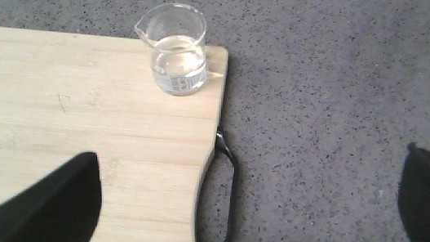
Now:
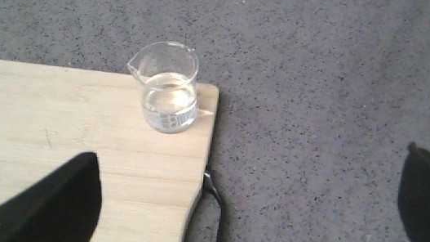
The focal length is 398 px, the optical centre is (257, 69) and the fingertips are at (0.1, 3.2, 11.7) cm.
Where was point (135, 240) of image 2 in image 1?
[151, 198]
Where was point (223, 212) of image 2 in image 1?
[236, 170]
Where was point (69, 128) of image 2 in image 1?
[81, 93]
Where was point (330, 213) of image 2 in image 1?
[342, 170]
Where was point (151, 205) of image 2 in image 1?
[165, 165]
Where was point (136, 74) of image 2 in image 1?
[144, 37]
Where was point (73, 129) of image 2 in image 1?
[84, 94]
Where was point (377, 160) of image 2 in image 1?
[389, 118]
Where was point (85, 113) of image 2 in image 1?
[96, 77]
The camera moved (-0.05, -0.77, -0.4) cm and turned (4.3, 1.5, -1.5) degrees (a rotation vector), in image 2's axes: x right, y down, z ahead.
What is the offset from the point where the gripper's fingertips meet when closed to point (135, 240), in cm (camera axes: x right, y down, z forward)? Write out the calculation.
Same point in image 1: (151, 198)
Lens distortion: small, but there's too little parallax to triangulate reliably
Depth by eye ≈ 26.7 cm
Right of the camera ≈ -8.1 cm
Down from the camera ≈ 11.3 cm
Offset = (right, down, depth) - fingertips = (-8.1, 11.3, 26.7) - (0.1, 3.2, 11.7) = (-8.2, 8.1, 15.0) cm
Would the fingertips close on that exact spot? no
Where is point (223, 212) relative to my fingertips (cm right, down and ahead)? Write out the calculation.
Same point in image 1: (236, 170)
Lens distortion: small, but there's too little parallax to triangulate reliably
Depth by eye ≈ 29.5 cm
Right of the camera = (x - centre x) × depth / focal length = (223 - 257) × 29.5 / 398 = -2.5 cm
Down from the camera = (y - centre y) × depth / focal length = (212 - 69) × 29.5 / 398 = 10.6 cm
Offset = (right, down, depth) - fingertips = (-2.5, 10.6, 29.5) - (0.1, 3.2, 11.7) = (-2.6, 7.4, 17.8) cm
Would the fingertips close on that exact spot? no
